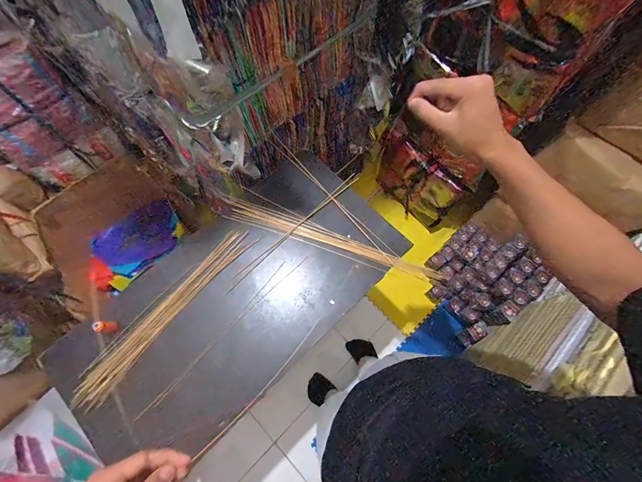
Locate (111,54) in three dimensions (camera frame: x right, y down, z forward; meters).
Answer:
(-0.555, -0.490, 0.810)

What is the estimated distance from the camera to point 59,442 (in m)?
0.822

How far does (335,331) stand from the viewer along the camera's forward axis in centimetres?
139.8

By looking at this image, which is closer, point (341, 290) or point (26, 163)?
point (341, 290)

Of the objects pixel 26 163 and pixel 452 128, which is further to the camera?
pixel 26 163

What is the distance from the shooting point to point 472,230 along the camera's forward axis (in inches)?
56.96

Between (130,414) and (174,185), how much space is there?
3.045ft

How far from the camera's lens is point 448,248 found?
54.59 inches

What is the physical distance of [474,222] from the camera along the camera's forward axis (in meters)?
1.428

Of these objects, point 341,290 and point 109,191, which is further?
point 109,191

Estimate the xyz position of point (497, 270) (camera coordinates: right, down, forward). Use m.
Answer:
(0.728, 0.126, 1.253)

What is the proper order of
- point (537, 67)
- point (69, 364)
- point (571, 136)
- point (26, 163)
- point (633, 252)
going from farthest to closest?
point (26, 163), point (69, 364), point (571, 136), point (537, 67), point (633, 252)

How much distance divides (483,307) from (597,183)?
0.587m

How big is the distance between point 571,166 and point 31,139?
76.07 inches

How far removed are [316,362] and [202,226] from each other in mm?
796

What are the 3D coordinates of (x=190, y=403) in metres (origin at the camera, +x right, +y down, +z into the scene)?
(-0.299, 0.373, 0.681)

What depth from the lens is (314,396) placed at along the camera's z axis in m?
1.269

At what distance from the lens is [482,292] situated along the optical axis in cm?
128.0

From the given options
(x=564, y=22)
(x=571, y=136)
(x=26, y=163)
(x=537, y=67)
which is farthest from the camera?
(x=26, y=163)

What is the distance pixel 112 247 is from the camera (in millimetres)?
1236

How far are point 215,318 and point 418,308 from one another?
101.3 centimetres

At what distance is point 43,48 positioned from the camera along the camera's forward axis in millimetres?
1074

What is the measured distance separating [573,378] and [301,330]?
2.087ft
